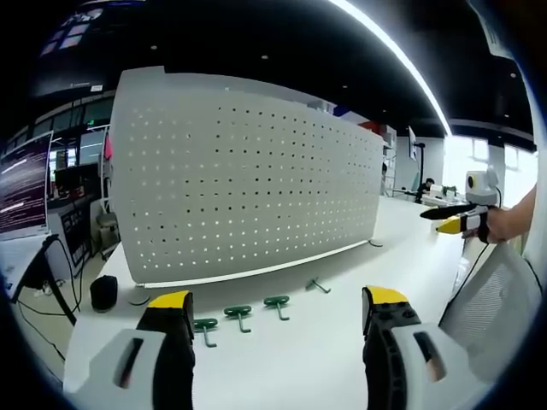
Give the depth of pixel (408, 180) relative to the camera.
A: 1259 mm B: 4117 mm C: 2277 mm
B
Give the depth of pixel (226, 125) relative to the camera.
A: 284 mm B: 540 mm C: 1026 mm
A
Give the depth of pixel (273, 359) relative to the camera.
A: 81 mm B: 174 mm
B
